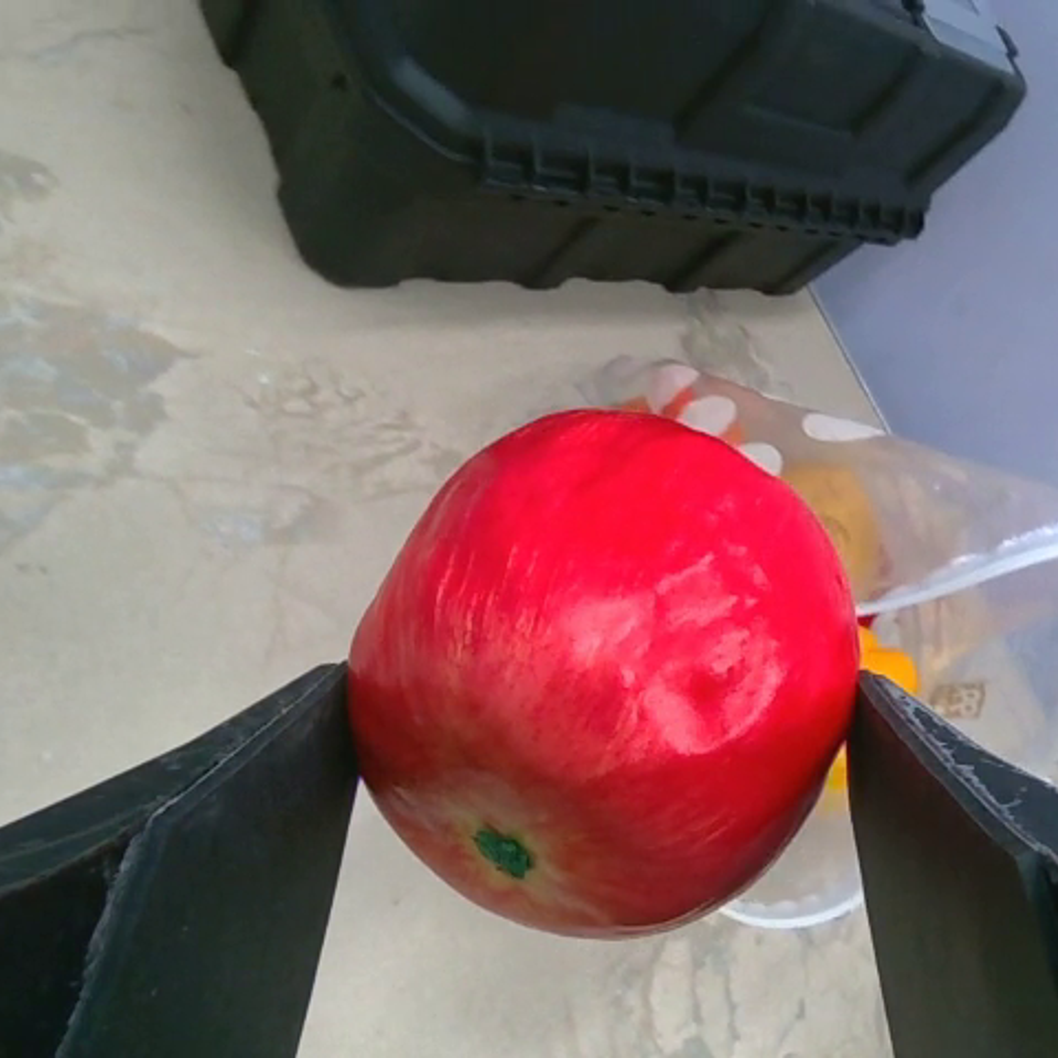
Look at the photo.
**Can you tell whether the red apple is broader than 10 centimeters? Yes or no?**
no

